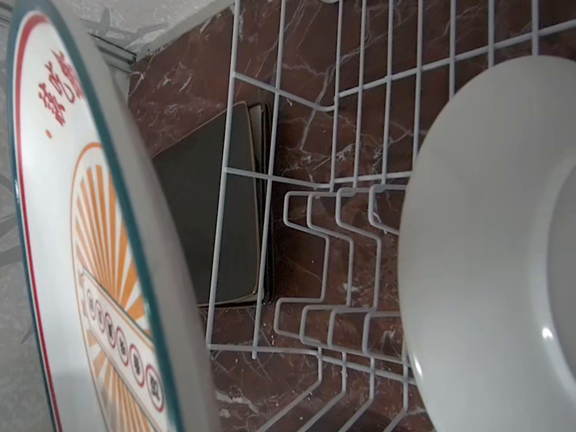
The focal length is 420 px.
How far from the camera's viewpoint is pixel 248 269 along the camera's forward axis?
0.42 metres

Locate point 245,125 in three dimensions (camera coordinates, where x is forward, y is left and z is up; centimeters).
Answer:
(45.2, 4.9, 9.2)

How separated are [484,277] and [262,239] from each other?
0.27 metres

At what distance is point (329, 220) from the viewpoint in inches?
16.58

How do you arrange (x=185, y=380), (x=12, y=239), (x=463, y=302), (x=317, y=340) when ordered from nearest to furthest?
(x=185, y=380) < (x=463, y=302) < (x=317, y=340) < (x=12, y=239)

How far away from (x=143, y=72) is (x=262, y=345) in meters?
0.52

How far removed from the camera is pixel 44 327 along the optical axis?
0.630 ft

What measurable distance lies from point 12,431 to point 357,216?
0.66m

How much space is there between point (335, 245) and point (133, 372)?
297mm

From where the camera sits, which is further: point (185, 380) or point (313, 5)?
point (313, 5)

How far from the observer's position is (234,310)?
487 mm

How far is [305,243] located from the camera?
1.432 feet

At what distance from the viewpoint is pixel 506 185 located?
0.18 m

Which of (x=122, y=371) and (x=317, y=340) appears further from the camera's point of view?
(x=317, y=340)

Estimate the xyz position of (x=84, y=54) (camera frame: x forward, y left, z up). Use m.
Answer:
(0.073, 0.039, 0.029)

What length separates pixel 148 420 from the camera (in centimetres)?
12.8

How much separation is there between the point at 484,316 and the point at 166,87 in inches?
23.88

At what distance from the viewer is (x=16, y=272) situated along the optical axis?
63.9cm

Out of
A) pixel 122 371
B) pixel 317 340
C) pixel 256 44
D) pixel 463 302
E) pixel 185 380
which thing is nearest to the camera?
pixel 185 380

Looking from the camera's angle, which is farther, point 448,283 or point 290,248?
point 290,248

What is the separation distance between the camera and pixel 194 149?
1.667 ft

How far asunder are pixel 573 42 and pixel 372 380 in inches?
10.64

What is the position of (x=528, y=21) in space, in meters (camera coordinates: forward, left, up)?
(0.338, -0.169, 0.132)
